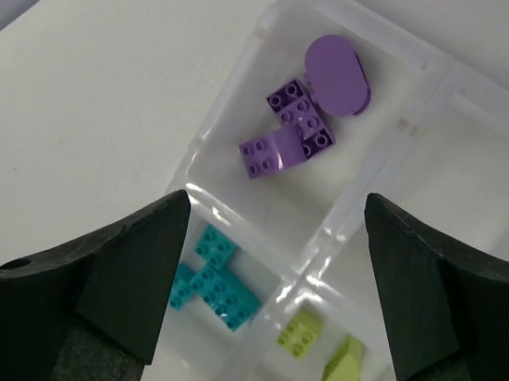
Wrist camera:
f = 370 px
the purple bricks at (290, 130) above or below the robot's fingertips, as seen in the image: above
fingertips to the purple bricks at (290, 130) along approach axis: 5 in
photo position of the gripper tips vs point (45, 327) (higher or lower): higher
